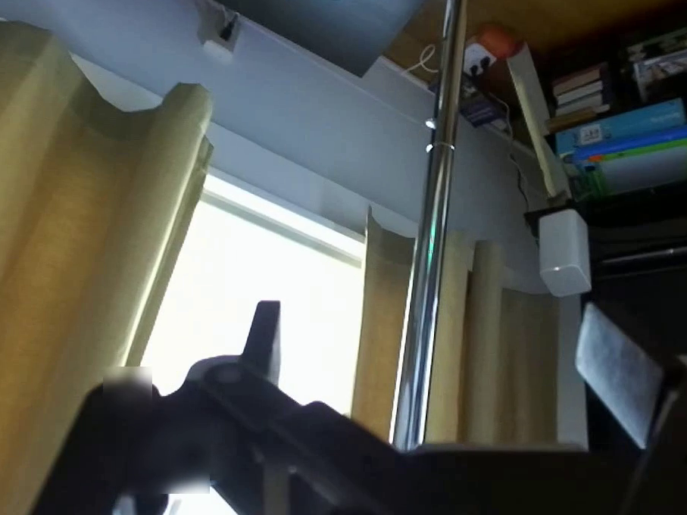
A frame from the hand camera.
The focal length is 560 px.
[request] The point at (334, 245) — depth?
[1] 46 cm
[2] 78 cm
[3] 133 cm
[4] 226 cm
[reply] [3]
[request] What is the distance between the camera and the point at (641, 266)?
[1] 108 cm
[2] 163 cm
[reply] [2]
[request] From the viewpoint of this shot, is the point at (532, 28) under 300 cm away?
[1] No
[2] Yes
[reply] [2]
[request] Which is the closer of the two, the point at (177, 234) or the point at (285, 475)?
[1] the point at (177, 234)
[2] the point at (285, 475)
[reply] [2]
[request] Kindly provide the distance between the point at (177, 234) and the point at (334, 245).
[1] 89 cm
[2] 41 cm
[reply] [2]
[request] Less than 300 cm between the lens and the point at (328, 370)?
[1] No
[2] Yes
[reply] [2]
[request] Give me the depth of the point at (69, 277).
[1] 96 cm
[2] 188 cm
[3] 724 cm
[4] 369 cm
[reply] [1]
